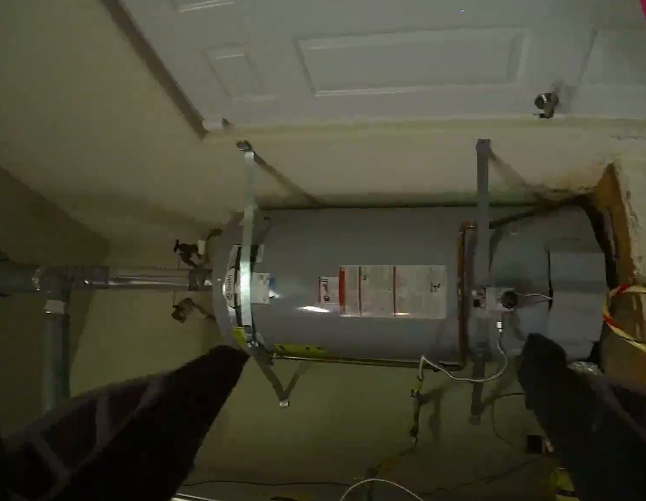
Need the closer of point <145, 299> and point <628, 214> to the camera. point <628, 214>
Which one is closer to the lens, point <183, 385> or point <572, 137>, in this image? point <183, 385>
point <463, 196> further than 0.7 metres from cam yes
